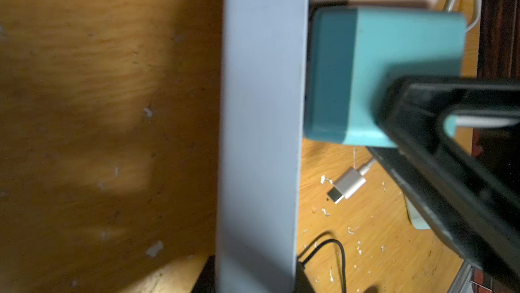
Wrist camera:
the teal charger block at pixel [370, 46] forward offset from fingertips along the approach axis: 0.8 cm
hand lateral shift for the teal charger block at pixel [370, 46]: 3.7 cm to the right
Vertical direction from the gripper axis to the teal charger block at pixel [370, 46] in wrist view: Up
